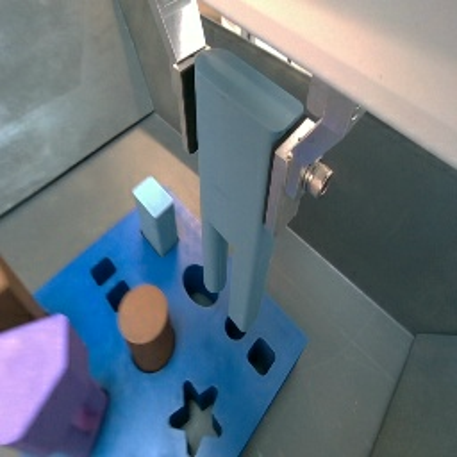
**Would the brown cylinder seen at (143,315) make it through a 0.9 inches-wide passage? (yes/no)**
No.

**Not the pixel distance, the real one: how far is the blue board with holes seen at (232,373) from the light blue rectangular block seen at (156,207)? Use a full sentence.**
The actual distance between the blue board with holes seen at (232,373) and the light blue rectangular block seen at (156,207) is close to 6 inches.

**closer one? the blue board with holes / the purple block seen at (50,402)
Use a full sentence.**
For the blue board with holes versus the purple block seen at (50,402), closer to the camera is the purple block.

